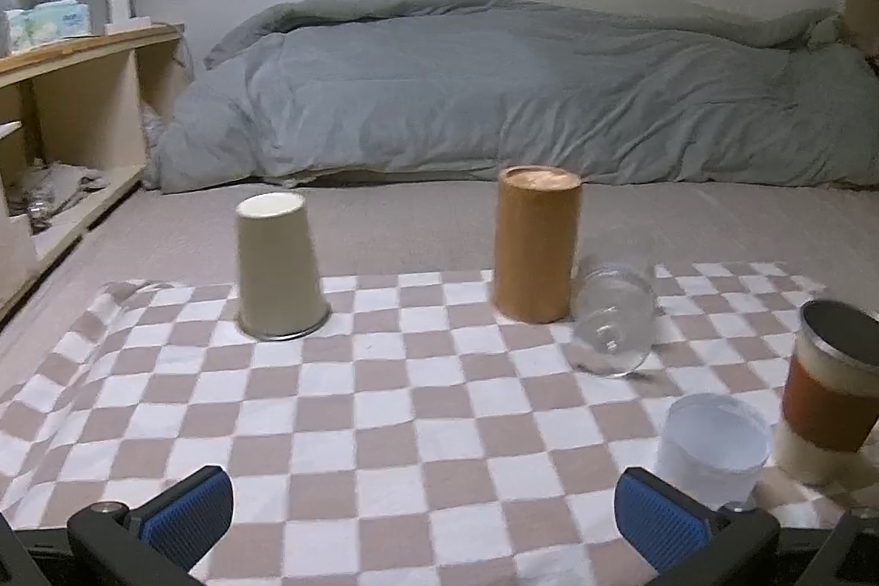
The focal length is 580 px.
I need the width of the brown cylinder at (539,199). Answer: Approx. 0.067 m.
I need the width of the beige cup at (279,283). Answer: Approx. 0.064 m.
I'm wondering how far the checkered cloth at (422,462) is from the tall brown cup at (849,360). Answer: Approx. 0.264 m.
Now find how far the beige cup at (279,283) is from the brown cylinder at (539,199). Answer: Approx. 0.218 m.
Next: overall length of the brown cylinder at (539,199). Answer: Approx. 0.134 m.
